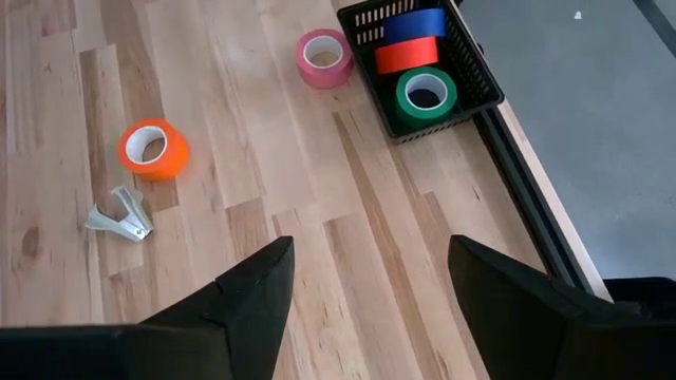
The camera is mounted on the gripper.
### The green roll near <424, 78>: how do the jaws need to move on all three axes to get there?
0.07 m to the right / 0.04 m up / 0.27 m forward

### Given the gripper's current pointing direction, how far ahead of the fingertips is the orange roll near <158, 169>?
about 0.23 m

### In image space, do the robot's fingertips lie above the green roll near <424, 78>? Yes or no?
no

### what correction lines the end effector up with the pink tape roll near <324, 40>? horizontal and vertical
0.03 m to the left / 0.08 m up

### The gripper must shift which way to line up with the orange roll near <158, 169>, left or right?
left

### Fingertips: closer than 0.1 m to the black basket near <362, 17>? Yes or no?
no

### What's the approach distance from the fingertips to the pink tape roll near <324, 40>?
about 0.32 m

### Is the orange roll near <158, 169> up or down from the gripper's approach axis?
down

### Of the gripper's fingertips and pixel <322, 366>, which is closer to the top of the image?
the gripper's fingertips

